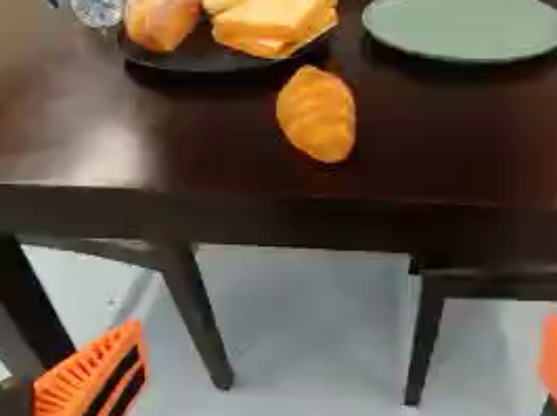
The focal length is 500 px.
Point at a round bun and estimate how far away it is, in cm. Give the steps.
Pixel: (162, 13)
Endpoints: (124, 16), (199, 16)
Size in pixels = 199 - 124 = 75 px
True size: about 8.9 cm
Distance from the camera = focal length * true size / size in pixels = 500 * 8.9 / 75 = 59.3 cm
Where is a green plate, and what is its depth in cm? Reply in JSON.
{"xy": [470, 28], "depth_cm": 63.0}
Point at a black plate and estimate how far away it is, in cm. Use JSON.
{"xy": [193, 65], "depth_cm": 54.0}
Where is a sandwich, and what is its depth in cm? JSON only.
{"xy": [277, 17], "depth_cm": 55.8}
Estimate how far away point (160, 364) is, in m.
1.080
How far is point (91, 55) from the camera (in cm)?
58.3
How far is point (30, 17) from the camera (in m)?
0.991
